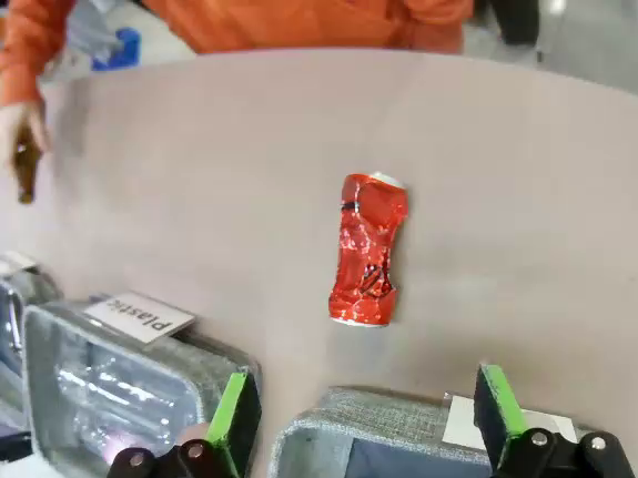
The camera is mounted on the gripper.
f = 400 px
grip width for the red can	46 mm
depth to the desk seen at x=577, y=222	309 mm
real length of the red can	124 mm
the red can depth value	318 mm
